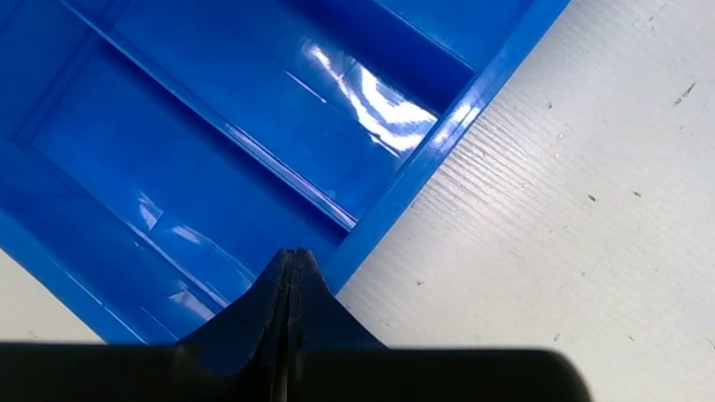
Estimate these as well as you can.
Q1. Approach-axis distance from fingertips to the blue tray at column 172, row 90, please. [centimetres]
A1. 9.9 cm.

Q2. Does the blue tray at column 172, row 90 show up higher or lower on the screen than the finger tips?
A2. Higher.

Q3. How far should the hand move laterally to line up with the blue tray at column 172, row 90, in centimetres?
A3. 6.0 cm left.

